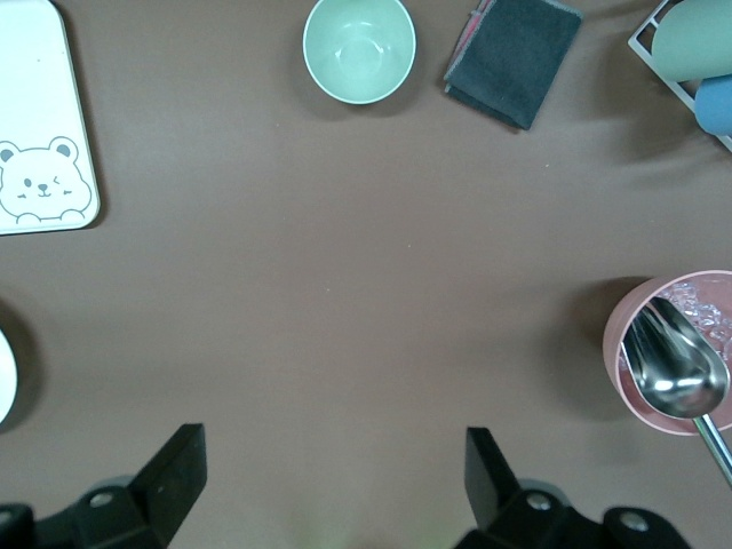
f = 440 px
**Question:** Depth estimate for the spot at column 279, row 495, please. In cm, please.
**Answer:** ~62.5 centimeters

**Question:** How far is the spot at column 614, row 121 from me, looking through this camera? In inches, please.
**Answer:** ~20.8 inches

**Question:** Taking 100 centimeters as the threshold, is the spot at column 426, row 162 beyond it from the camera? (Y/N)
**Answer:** N

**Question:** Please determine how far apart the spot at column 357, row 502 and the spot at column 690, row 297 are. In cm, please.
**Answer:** ~51.0 centimeters

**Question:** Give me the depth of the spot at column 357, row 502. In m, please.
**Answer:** ~0.626 meters

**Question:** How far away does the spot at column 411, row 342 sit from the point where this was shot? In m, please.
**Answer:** ~0.581 meters

